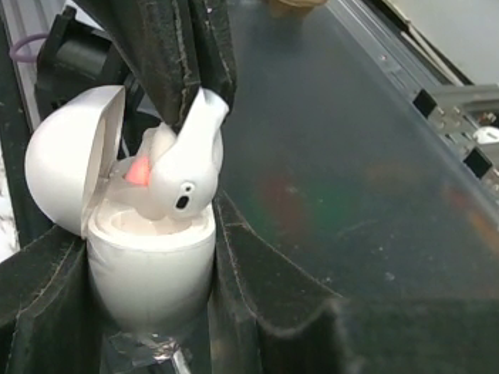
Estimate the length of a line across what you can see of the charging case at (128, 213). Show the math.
Real span ≈ 4.6 cm
Opposite edges: (62, 107), (193, 315)
Span in the image = √((193 - 62)² + (315 - 107)²) = 246 px
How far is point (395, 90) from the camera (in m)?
0.778
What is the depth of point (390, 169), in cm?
65.0
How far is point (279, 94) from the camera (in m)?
0.704
